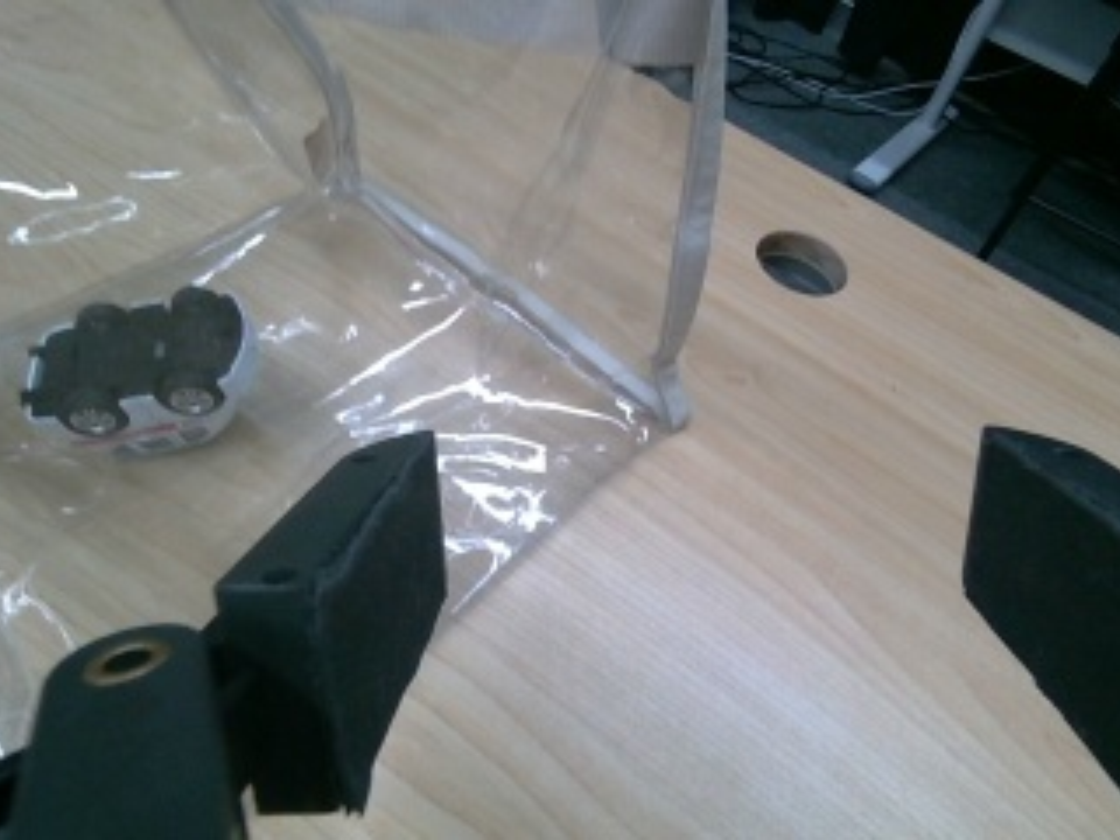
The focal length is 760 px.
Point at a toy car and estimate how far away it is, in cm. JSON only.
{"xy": [141, 369], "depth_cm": 22.9}
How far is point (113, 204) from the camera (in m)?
0.32
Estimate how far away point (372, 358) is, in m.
0.30
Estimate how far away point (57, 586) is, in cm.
22.5
